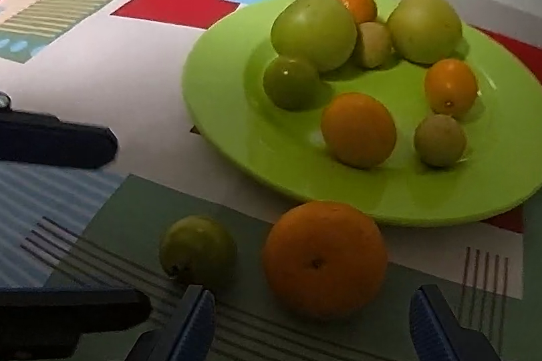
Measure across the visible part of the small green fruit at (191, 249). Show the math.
Actual size ≈ 2.8 cm
Endpoints: (160, 241), (236, 261)
Size in the image = √((236 - 160)² + (261 - 241)²) = 79 px
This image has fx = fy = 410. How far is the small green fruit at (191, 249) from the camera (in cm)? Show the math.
Depth = focal length × actual size / size in the image = 410 × 2.8 / 79 = 14.5 cm
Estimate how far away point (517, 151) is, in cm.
19.7
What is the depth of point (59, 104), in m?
0.219
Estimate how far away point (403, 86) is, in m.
0.246
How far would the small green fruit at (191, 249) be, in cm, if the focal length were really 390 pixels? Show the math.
Depth = focal length × actual size / size in the image = 390 × 2.8 / 79 = 13.8 cm
